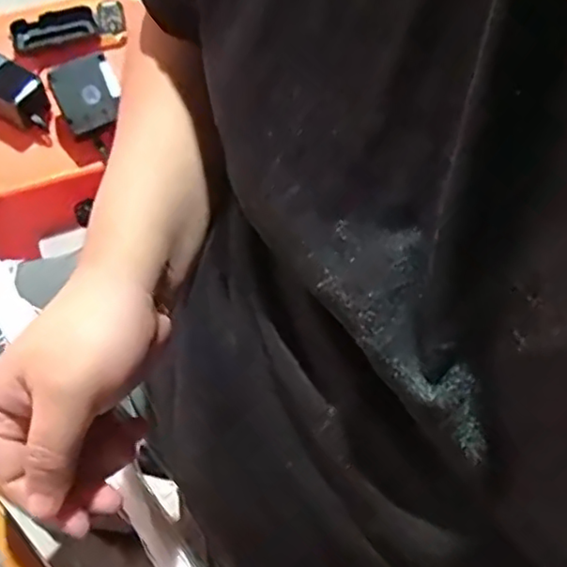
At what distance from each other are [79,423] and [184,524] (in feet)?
0.671

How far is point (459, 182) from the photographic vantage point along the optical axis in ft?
0.747

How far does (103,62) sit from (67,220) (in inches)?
7.95

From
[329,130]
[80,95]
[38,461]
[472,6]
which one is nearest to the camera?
[472,6]

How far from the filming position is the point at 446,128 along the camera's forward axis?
228mm

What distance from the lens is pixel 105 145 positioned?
774 mm

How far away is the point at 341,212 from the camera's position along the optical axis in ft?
0.871

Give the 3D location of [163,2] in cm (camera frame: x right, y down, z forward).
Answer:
(-7.5, -17.3, 41.1)

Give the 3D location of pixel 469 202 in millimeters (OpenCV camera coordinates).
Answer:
(63, -27, 229)

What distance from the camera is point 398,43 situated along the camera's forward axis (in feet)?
0.766

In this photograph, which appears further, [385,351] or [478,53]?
[385,351]

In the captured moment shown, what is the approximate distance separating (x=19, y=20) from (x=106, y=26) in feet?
0.364

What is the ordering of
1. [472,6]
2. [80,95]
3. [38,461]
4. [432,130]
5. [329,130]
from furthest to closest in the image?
[80,95]
[38,461]
[329,130]
[432,130]
[472,6]

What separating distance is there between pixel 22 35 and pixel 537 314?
815 mm

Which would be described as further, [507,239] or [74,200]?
[74,200]

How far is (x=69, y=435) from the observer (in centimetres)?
29.7

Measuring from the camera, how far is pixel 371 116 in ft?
0.818

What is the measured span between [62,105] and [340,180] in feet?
1.907

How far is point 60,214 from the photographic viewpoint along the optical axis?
82.1 cm

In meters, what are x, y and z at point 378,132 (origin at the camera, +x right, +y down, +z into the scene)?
(0.035, -0.055, 0.249)

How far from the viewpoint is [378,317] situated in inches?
9.87

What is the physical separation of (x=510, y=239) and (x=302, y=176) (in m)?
0.089
